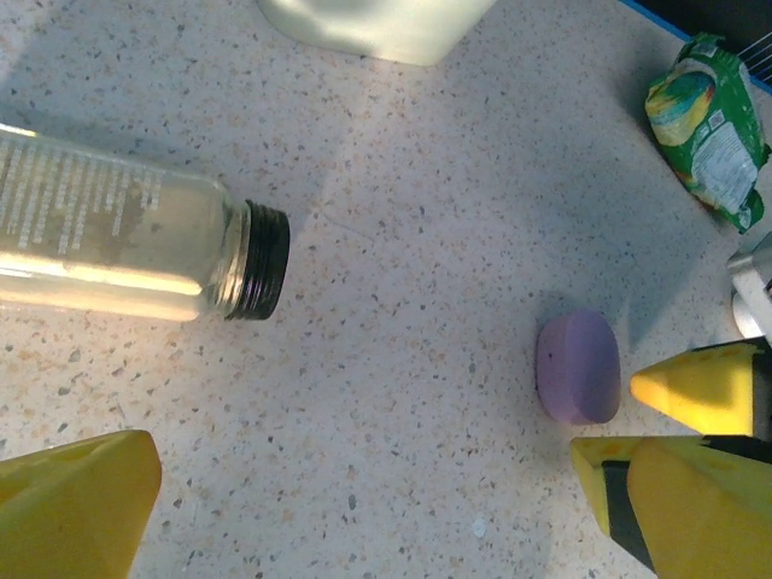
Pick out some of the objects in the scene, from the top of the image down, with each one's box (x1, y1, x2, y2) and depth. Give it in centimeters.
1. white plastic container: [257, 0, 496, 65], 24.3 cm
2. green snack packet: [645, 34, 770, 233], 37.4 cm
3. clear bottle: [0, 125, 290, 321], 12.8 cm
4. purple soap bar: [537, 310, 621, 425], 24.0 cm

